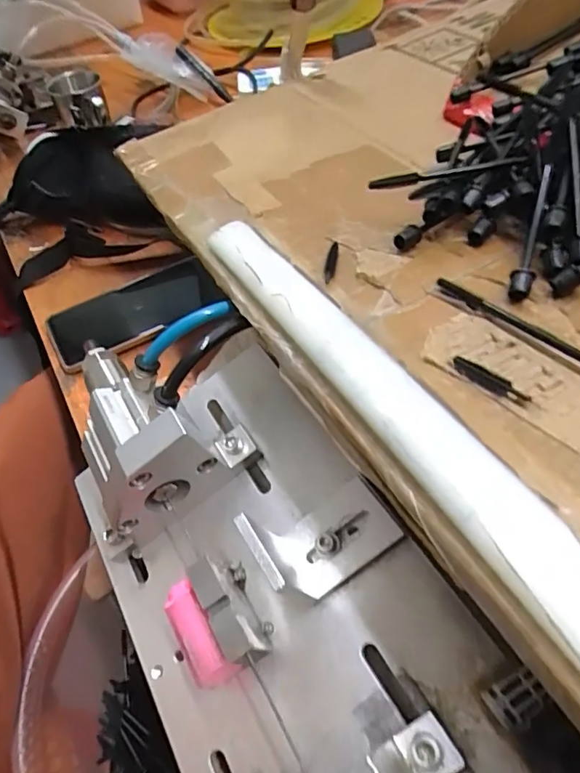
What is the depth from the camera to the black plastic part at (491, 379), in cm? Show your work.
Edges: (452, 359), (530, 402)
Physical size across the view ≈ 3.7 cm
Size in the image = √((530 − 452)² + (402 − 359)²) = 89 px
Focal length ≈ 520 px
Depth = focal length × physical size / size in the image = 520 × 3.7 / 89 = 21.6 cm
